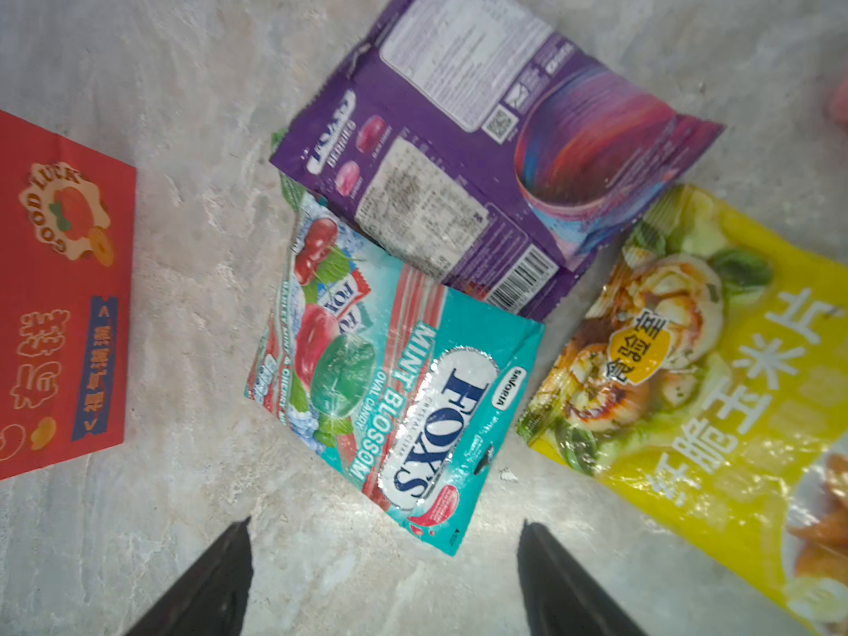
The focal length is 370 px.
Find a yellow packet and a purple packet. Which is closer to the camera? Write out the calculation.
Yellow packet: at (744, 373), depth ≈ 14.3 cm
Purple packet: at (486, 161), depth ≈ 17.2 cm
Comparison: 14.3 < 17.2
Closer: yellow packet
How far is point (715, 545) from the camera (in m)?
0.152
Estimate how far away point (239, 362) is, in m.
0.265
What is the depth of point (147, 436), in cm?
29.8
